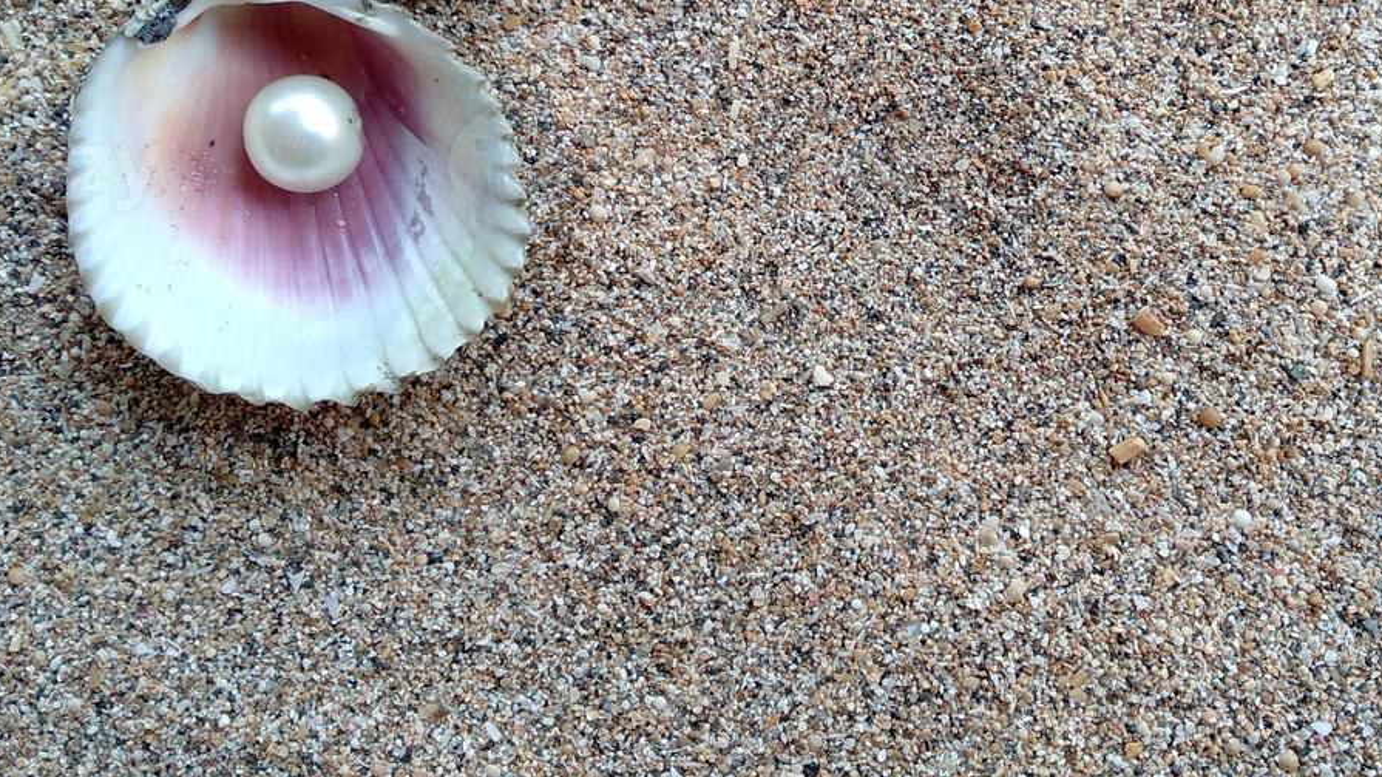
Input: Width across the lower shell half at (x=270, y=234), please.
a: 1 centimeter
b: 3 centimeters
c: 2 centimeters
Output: b: 3 centimeters
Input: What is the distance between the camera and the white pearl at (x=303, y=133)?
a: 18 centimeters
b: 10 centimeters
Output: b: 10 centimeters
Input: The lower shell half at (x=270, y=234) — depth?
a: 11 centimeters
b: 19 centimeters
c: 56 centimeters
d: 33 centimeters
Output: a: 11 centimeters
